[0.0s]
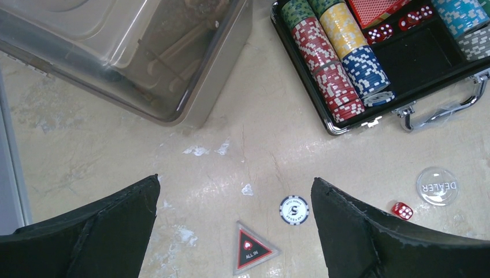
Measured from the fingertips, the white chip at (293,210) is 218 millimeters away.
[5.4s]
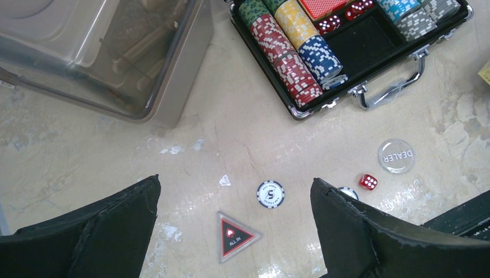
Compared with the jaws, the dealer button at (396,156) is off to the right.
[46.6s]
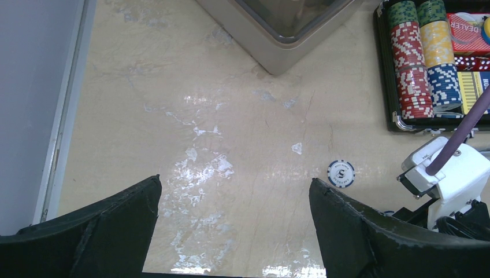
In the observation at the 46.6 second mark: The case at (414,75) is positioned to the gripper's right.
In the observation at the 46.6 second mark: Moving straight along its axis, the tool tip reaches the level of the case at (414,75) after 212 millimeters.
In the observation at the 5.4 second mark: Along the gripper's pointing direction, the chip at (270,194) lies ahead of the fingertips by 103 millimeters.
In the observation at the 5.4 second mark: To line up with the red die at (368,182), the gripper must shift right.
